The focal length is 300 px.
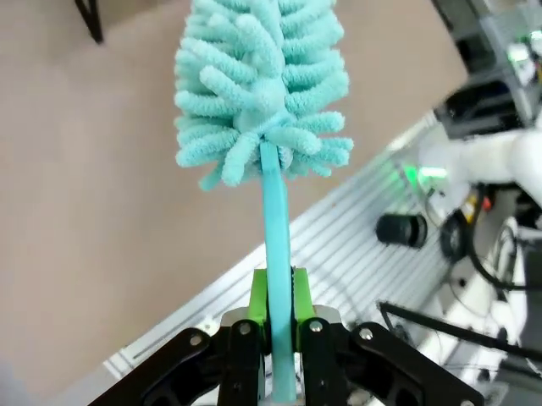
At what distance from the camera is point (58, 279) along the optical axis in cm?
33.7

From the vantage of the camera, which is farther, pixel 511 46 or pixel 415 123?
pixel 511 46

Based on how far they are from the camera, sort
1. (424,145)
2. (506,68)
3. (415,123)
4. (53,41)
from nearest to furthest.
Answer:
(53,41) → (415,123) → (424,145) → (506,68)

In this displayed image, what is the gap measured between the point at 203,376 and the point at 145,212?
0.338 m

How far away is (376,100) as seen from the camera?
0.553m

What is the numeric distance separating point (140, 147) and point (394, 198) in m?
0.642

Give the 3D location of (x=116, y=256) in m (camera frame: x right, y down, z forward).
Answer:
(-0.217, 0.054, 0.373)

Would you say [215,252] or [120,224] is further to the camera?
[215,252]

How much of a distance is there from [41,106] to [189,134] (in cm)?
36.5

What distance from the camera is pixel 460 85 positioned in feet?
2.326

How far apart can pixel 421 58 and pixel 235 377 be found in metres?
0.785

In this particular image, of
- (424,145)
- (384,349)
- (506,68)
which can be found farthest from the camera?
(506,68)

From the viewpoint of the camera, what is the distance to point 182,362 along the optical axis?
87 mm

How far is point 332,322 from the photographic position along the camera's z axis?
0.109m

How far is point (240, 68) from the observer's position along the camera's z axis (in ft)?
0.368

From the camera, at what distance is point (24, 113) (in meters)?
0.305

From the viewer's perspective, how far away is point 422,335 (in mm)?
770

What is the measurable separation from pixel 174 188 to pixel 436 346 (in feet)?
2.649

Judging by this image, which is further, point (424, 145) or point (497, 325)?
point (497, 325)

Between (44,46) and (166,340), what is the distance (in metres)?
0.568

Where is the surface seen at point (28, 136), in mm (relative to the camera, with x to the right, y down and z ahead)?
(-341, -110, 311)

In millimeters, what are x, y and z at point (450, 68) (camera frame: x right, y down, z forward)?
(482, -412, 685)

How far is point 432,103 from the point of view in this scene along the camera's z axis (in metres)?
0.643
